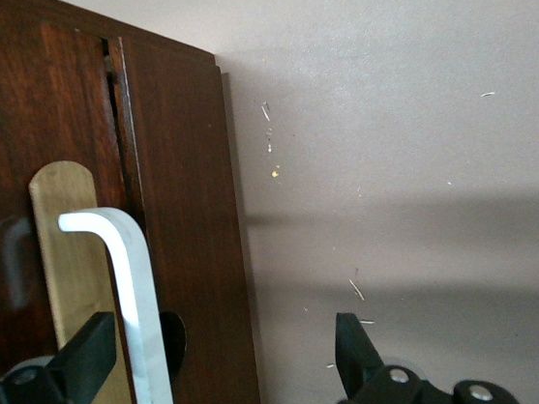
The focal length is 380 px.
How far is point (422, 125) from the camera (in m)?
0.229
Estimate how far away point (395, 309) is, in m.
0.252
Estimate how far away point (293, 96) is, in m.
0.260
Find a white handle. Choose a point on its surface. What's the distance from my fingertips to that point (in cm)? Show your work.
Where the fingertips would meet: at (226, 321), depth ≈ 16.4 cm
White handle: at (112, 224), depth ≈ 14.2 cm
Forward = object depth - fingertip depth = 14.2 - 16.4 = -2.2 cm
Right of the fingertips ≈ -4.1 cm
Down from the fingertips ≈ -4.5 cm
Straight-line distance = √(forward² + right² + down²) = √((-2.2)² + (-4.1)² + (-4.5)²) = 6.5 cm
